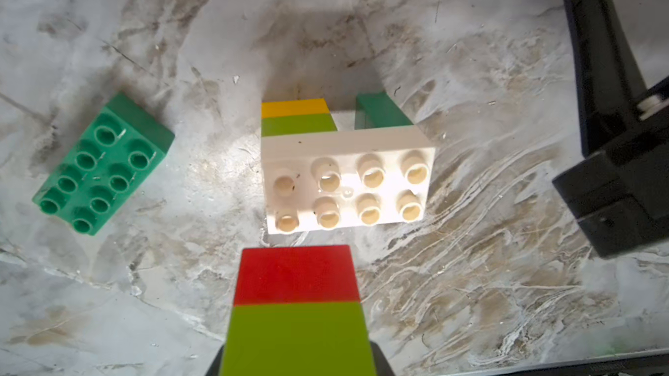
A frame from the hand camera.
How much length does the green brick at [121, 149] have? 6.7 centimetres.
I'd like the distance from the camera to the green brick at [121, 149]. I'd say 15.3 centimetres.
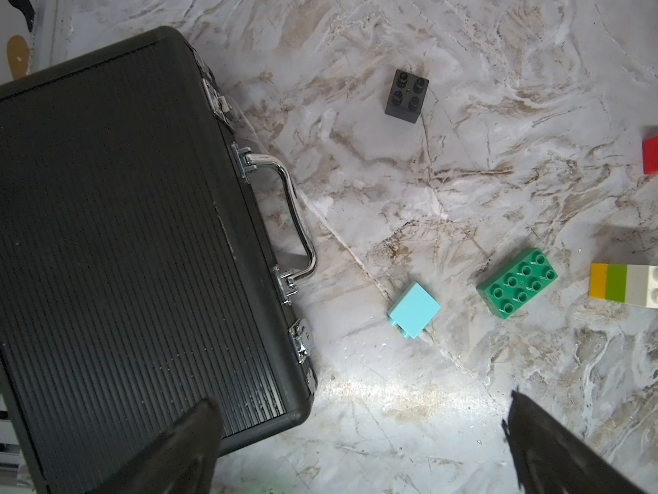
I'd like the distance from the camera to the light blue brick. I'd say 26.6 centimetres.
